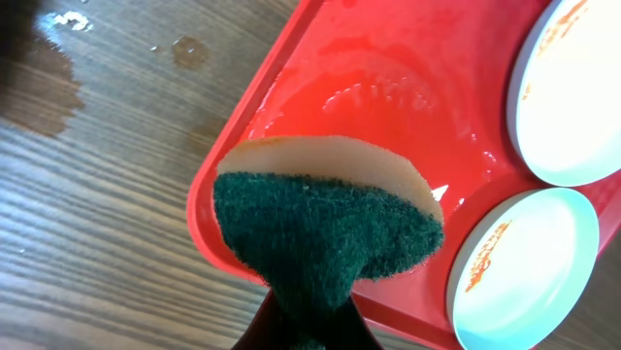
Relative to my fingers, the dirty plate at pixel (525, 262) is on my right.
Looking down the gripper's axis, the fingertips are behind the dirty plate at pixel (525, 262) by 182 millimeters.
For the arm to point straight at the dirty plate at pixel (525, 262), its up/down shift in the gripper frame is 151 millimeters down.
